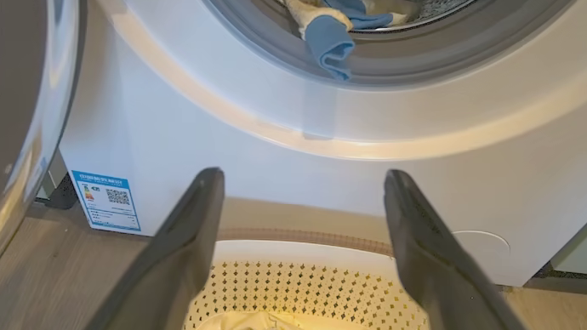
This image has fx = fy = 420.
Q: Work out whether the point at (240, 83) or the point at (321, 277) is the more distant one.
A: The point at (321, 277).
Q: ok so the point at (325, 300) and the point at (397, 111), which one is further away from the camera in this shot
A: The point at (325, 300).
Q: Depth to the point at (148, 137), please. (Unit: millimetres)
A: 416 mm.
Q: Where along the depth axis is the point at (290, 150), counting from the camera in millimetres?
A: 412 mm.
